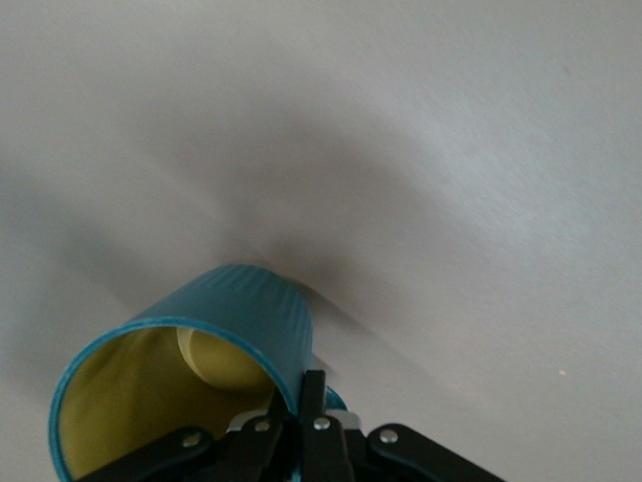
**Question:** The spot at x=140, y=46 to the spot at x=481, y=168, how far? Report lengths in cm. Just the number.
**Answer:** 18.1

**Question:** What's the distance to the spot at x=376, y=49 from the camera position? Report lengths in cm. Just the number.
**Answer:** 19.0

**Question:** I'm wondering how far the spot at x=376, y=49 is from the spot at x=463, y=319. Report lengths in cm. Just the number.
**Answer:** 14.1

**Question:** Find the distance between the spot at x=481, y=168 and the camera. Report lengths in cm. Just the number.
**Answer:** 19.3

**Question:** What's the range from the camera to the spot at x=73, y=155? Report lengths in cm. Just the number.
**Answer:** 22.5

